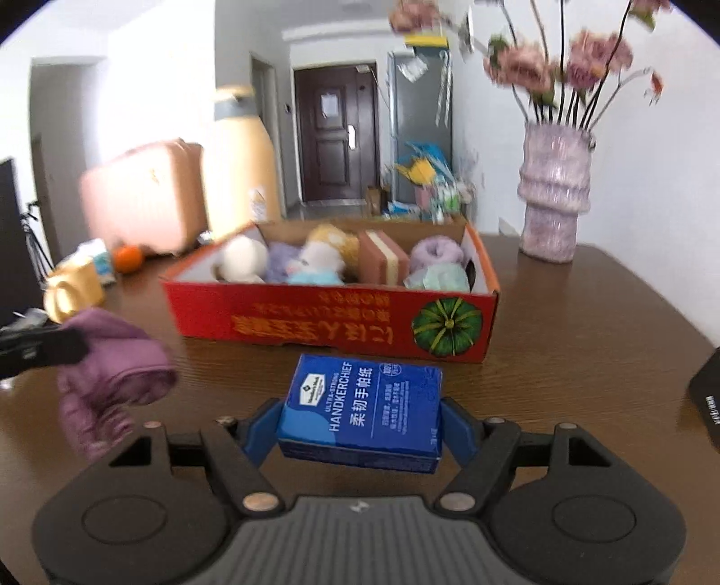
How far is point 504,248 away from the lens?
0.564 meters

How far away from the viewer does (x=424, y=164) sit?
7.963 ft

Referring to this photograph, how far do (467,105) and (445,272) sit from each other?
2.320 meters

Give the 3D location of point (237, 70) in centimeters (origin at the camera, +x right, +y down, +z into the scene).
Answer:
(-119.8, -244.9, 236.6)

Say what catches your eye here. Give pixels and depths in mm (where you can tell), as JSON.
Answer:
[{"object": "lilac fluffy ring", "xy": [437, 252]}, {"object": "blue handkerchief tissue pack", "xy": [362, 405], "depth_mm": 124}, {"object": "pink-brown sponge", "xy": [383, 261], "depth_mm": 315}, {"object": "table", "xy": [585, 360], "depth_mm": 277}, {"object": "box", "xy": [333, 324], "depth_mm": 289}, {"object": "white ball-like toy", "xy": [241, 258], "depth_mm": 380}]

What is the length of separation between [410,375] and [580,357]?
0.251 metres

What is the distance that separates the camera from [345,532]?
1.88 inches

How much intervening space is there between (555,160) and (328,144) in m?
4.551

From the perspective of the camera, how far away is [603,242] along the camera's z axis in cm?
59.8

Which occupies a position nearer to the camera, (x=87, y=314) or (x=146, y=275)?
(x=87, y=314)

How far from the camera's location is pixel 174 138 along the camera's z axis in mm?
546

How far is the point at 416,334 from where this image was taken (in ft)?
0.916

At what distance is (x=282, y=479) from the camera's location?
193 mm

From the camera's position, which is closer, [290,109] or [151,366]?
[151,366]

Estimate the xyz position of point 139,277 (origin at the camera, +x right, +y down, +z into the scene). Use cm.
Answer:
(-41.7, -8.8, 52.3)

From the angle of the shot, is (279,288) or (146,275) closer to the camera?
(279,288)

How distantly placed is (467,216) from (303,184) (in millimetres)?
3273

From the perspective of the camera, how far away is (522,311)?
36.5 centimetres
